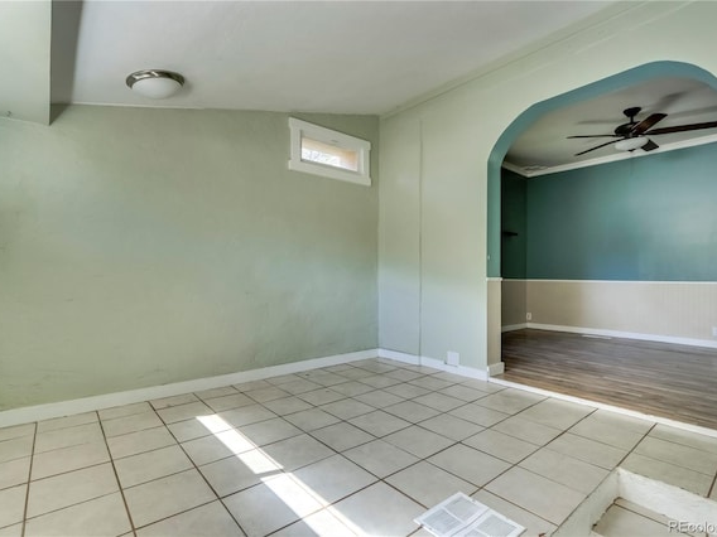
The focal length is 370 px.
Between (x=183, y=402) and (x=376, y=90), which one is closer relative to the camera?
(x=183, y=402)

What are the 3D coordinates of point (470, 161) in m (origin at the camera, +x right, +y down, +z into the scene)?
(1.11, -1.07, 3.72)

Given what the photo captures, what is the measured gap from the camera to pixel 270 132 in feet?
12.1

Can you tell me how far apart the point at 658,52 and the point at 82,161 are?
418cm

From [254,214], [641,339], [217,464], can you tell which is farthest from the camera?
[641,339]

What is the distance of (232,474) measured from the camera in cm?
193

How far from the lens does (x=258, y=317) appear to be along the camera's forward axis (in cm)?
361

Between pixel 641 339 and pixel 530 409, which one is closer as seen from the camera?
pixel 530 409

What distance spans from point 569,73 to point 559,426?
2.72 m

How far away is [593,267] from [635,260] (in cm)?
60

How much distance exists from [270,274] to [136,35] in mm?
2185

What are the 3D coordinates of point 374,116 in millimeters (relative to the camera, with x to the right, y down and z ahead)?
(185, -1866, 4513)

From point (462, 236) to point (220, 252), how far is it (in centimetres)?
239

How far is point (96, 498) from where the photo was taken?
5.56ft

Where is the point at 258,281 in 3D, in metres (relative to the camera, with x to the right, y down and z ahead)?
(-1.00, 0.13, 3.61)

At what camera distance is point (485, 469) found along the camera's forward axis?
2.02 m

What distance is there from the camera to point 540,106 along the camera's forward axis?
3266mm

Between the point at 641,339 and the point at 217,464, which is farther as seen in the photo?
the point at 641,339

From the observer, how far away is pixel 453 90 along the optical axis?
3.82m

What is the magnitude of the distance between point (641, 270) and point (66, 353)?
7.39m

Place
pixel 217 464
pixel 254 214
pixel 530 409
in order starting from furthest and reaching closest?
pixel 254 214
pixel 530 409
pixel 217 464

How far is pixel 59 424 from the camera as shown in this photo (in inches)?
98.1

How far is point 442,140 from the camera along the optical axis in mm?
3946
